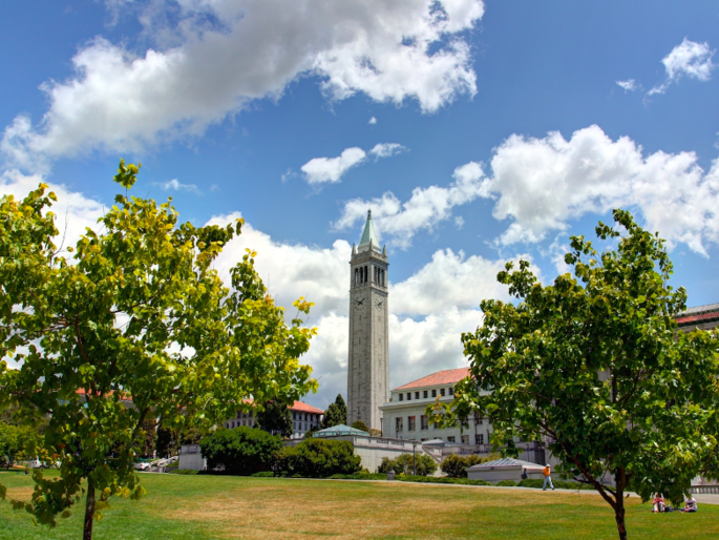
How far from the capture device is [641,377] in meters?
12.3

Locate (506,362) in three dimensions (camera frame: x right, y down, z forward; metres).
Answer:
(3.00, 1.90, 11.62)

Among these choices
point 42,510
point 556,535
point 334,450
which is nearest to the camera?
point 42,510

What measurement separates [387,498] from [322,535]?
1172 centimetres

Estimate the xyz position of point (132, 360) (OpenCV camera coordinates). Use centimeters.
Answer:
(-393, 158, 990)

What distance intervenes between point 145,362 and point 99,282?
1605 millimetres

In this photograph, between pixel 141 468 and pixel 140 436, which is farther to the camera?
pixel 141 468

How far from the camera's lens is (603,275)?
41.2 ft

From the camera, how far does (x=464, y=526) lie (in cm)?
2297

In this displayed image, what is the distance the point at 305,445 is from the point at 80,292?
4685 centimetres

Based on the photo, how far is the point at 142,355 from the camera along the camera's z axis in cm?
971

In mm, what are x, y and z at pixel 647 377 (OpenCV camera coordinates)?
(5975, 2237, 11821)

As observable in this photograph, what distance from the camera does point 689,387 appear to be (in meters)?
10.9

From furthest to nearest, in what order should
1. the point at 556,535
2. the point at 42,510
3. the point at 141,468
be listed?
the point at 141,468, the point at 556,535, the point at 42,510

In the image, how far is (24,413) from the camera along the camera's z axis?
10104 millimetres

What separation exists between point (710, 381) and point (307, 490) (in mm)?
30446

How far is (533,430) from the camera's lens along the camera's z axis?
11.2 m

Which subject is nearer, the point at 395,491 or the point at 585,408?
the point at 585,408

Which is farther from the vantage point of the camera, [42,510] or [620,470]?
[620,470]

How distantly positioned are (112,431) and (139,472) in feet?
184

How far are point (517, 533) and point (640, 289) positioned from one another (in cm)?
1334

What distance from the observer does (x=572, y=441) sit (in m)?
10.6

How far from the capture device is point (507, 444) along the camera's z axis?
11.7 metres
